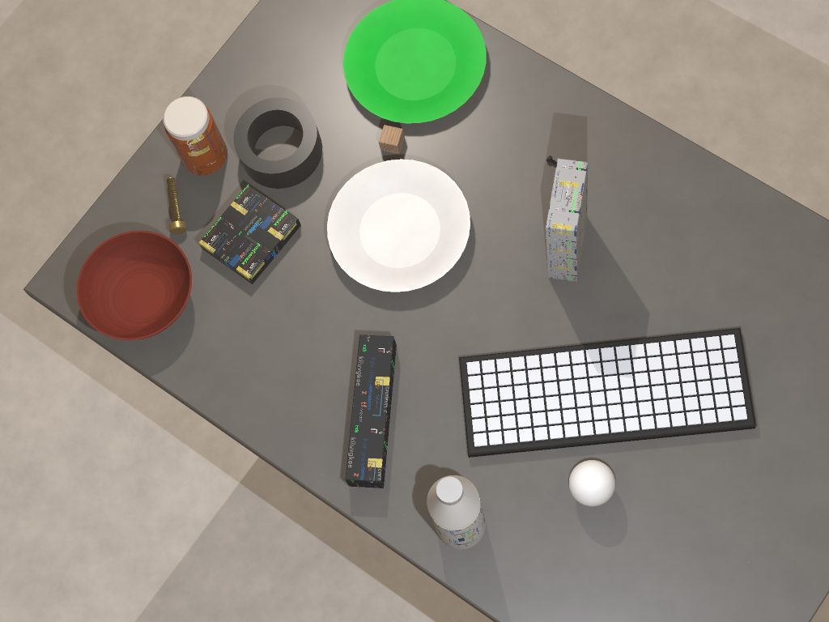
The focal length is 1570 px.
Query: What's the depth of point x=682, y=299 in this frame? Tell me briefly.
Result: Around 2.02 m.
Query: Give an estimate of the distance between the bottle at x=457, y=512 and the cube at x=391, y=139. Tell me briefly.
Result: Estimated: 0.56 m.
Query: For this image, is the plate at x=398, y=225 less than 1 m away from the camera? Write 1 for yes and 0 for no.
Result: 0
Query: Estimate the distance from the camera to the cube at x=391, y=139. Tell me briefly.
Result: Maybe 2.11 m.
Query: Is it more than 1.8 m from the camera to point x=779, y=185? Write 1 for yes and 0 for no.
Result: 1
